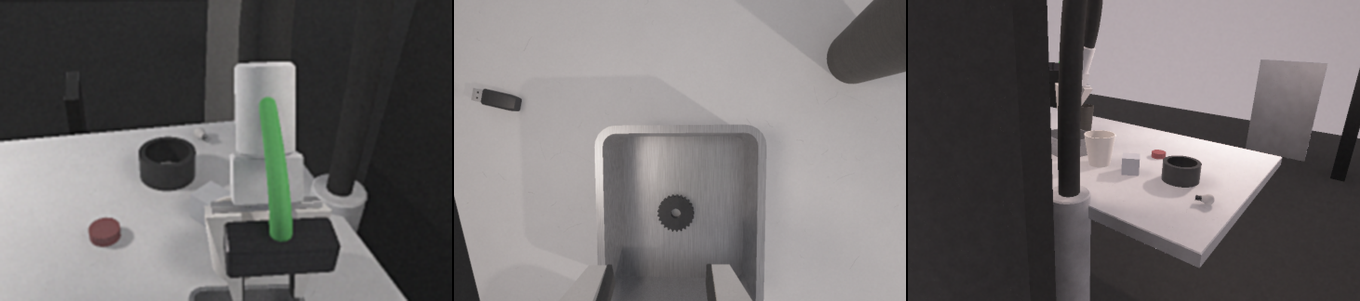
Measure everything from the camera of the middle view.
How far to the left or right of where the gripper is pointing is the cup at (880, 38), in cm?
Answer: 14 cm right.
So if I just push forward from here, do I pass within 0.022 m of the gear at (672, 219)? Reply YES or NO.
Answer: NO.
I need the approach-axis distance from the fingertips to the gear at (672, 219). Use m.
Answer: Approx. 0.10 m.
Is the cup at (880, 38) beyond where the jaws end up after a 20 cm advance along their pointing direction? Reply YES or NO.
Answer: NO.
